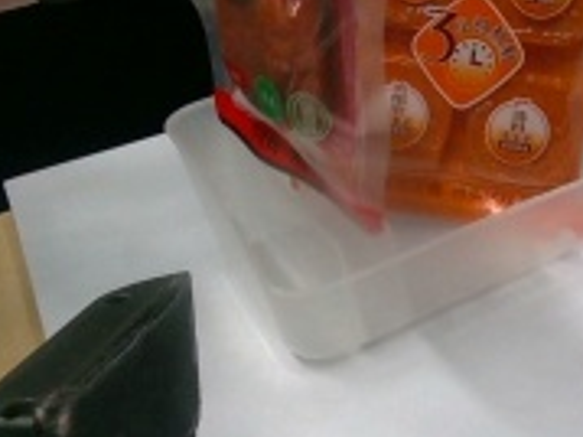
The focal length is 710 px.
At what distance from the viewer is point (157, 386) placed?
0.083 meters

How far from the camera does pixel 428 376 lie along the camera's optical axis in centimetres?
32.1

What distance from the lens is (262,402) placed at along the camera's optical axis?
33.0cm

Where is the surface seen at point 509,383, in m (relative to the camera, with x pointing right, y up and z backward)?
(0.099, -0.074, -0.307)

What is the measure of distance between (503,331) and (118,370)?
0.955ft

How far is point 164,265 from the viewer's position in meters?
0.442

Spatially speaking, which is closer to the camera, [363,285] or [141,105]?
[363,285]

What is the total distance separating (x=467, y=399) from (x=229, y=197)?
0.628ft

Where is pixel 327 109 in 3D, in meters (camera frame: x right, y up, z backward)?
(0.014, 0.038, -0.255)

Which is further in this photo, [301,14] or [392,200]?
[392,200]

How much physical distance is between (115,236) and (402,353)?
0.226 metres

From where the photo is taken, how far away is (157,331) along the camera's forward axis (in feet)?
0.272

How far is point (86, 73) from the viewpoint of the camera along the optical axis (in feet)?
4.550

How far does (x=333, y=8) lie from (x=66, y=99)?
4.138ft

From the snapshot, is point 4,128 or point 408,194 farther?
point 4,128

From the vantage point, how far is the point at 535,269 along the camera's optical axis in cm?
36.6

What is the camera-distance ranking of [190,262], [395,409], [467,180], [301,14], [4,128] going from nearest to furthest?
[301,14] → [395,409] → [467,180] → [190,262] → [4,128]

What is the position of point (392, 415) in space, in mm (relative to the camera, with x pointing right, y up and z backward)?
(45, -87, -306)

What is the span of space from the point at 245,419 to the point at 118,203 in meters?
0.239

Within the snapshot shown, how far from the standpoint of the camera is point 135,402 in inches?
3.06

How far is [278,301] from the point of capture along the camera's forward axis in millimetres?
317

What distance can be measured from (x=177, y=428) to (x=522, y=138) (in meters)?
0.340

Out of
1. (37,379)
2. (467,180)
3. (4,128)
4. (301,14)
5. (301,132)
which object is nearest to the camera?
(37,379)
